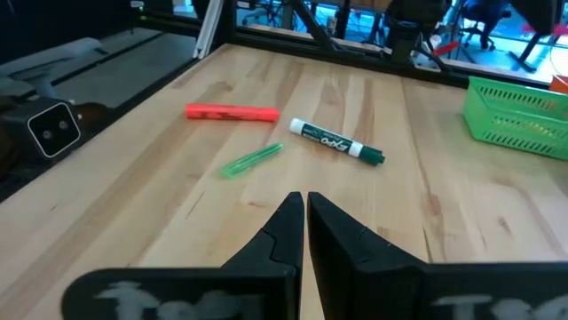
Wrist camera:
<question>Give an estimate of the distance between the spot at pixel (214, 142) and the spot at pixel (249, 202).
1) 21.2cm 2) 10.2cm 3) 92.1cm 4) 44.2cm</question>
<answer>2) 10.2cm</answer>
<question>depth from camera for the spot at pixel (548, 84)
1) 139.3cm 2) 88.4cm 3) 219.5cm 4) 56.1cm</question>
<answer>4) 56.1cm</answer>
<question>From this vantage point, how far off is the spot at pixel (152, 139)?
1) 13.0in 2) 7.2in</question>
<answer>1) 13.0in</answer>
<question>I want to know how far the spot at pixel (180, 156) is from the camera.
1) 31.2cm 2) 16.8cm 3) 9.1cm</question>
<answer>1) 31.2cm</answer>
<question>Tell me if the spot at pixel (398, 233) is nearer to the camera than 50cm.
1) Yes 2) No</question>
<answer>1) Yes</answer>
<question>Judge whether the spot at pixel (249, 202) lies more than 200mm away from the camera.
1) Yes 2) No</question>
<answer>1) Yes</answer>
